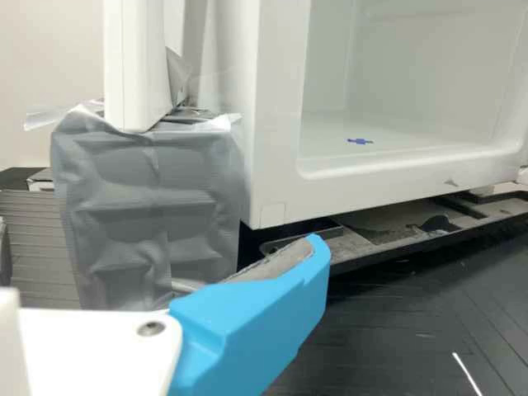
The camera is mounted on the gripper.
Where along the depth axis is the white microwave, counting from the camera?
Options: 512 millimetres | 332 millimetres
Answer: 512 millimetres
